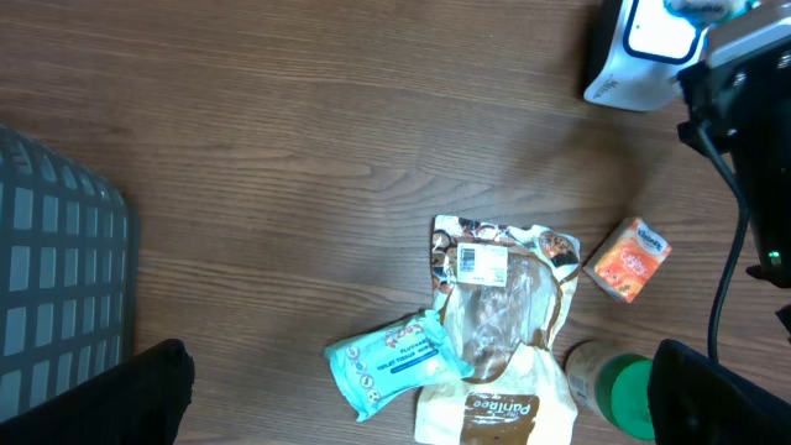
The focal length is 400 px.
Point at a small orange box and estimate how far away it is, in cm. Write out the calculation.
Position in the image: (633, 252)
Endpoints: (603, 289), (653, 231)
Size in the image = √((653 − 603)² + (289 − 231)²) = 77 px
True size ≈ 7.8 cm
Depth = focal length × true size ÷ size in the image = 400 × 7.8 ÷ 77 = 40.5 cm
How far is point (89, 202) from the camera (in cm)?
31.2
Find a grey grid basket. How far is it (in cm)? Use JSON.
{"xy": [67, 215], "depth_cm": 28.4}
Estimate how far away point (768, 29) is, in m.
0.222
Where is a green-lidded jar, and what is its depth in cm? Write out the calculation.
Position in the image: (608, 371)
Endpoints: (602, 416), (633, 354)
Size in the image = √((633 − 602)² + (416 − 354)²) = 69 px
True size ≈ 6.0 cm
Depth = focal length × true size ÷ size in the image = 400 × 6.0 ÷ 69 = 34.8 cm
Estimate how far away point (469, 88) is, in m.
0.440
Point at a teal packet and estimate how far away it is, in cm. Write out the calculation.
Position in the image: (391, 360)
Endpoints: (339, 386), (449, 340)
Size in the image = √((449 − 339)² + (386 − 340)²) = 119 px
True size ≈ 11.5 cm
Depth = focal length × true size ÷ size in the image = 400 × 11.5 ÷ 119 = 38.7 cm
